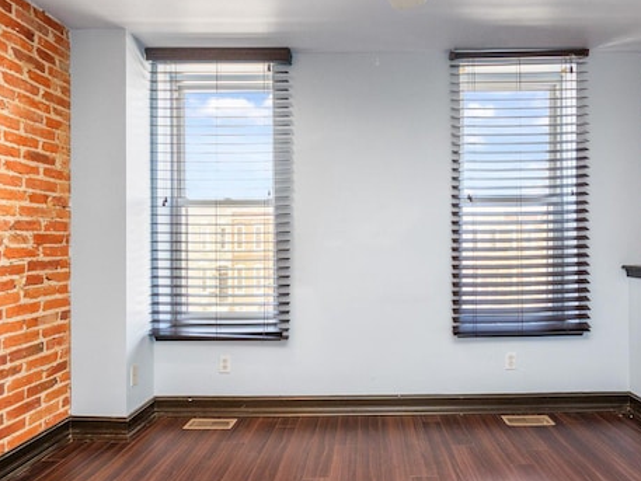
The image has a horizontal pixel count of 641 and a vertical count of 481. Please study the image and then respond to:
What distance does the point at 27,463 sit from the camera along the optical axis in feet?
8.71

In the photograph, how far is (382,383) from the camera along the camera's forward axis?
3148mm

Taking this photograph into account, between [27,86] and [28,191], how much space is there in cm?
55

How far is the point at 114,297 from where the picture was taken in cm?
299

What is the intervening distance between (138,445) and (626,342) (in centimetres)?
310

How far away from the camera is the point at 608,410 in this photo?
3019mm

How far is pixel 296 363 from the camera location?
3.20 metres

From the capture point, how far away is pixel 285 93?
3190 millimetres

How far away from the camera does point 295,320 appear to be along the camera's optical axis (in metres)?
3.20

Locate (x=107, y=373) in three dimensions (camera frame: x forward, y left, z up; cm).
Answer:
(299, 124, -78)

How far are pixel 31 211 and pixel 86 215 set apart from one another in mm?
324

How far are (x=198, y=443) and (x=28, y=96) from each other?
210cm

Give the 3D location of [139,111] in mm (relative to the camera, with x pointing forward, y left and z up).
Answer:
(3147, 1118, 809)

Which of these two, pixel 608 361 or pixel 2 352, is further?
pixel 608 361

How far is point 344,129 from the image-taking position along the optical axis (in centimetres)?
317

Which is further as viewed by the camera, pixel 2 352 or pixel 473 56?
pixel 473 56

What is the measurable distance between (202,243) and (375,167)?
1.23 meters

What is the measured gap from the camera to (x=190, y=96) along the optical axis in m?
3.27

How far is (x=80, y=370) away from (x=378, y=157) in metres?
2.22

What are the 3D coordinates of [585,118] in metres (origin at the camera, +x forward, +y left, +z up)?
(3.03, -1.76, 0.81)
